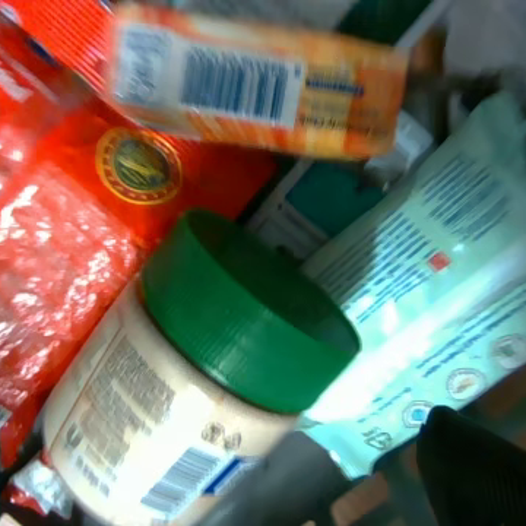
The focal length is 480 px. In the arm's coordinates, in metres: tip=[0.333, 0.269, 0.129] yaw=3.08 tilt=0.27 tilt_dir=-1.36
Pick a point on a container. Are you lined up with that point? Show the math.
Container: at (221, 344)
Spot straight below the gripper: (207, 380)
Gap right in the picture: about 0.003 m
Gap up in the picture: about 0.009 m
Picture right, in the arm's axes = (cos(yaw), sin(yaw)) = (cos(3.08), sin(3.08)) = (-0.998, 0.062)
Picture up, in the arm's axes = (-sin(yaw), cos(yaw)) = (-0.062, -0.998)
Move = gap right * picture right + gap up * picture up = 0.003 * (-0.998, 0.062) + 0.009 * (-0.062, -0.998) = (-0.004, -0.009) m
Target = tip + move = (0.333, 0.269) + (-0.004, -0.009) = (0.329, 0.260) m
Distance to move = sqrt((-0.004)^2 + (-0.009)^2) = 0.010 m
Lined up (within 0.02 m)? 0.010 < 0.02, so yes
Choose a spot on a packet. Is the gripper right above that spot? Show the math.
Packet: at (218, 81)
Spot straight below the gripper: (207, 380)
Gap right in the picture: about 0.002 m
Gap up in the picture: about 0.072 m
Picture right, in the arm's axes = (cos(yaw), sin(yaw)) = (cos(3.08), sin(3.08)) = (-0.998, 0.062)
Picture up, in the arm's axes = (-sin(yaw), cos(yaw)) = (-0.062, -0.998)
Move = gap right * picture right + gap up * picture up = 0.002 * (-0.998, 0.062) + 0.072 * (-0.062, -0.998) = (-0.006, -0.072) m
Target = tip + move = (0.333, 0.269) + (-0.006, -0.072) = (0.327, 0.197) m
Distance to move = sqrt((-0.006)^2 + (-0.072)^2) = 0.072 m
Lined up (within 0.02 m)? 0.072 >= 0.02, so no
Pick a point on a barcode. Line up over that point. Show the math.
Barcode: at (173, 494)
Spot straight below the gripper: (207, 380)
Gap right in the picture: about -0.009 m
Gap up in the picture: about -0.036 m
Picture right, in the arm's axes = (cos(yaw), sin(yaw)) = (cos(3.08), sin(3.08)) = (-0.998, 0.062)
Picture up, in the arm's axes = (-sin(yaw), cos(yaw)) = (-0.062, -0.998)
Move = gap right * picture right + gap up * picture up = -0.009 * (-0.998, 0.062) + (-0.036) * (-0.062, -0.998) = (0.011, 0.035) m
Target = tip + move = (0.333, 0.269) + (0.011, 0.035) = (0.344, 0.304) m
Distance to move = sqrt(0.011^2 + 0.035^2) = 0.037 m
Lined up before moving (within 0.02 m)? 0.037 >= 0.02, so no
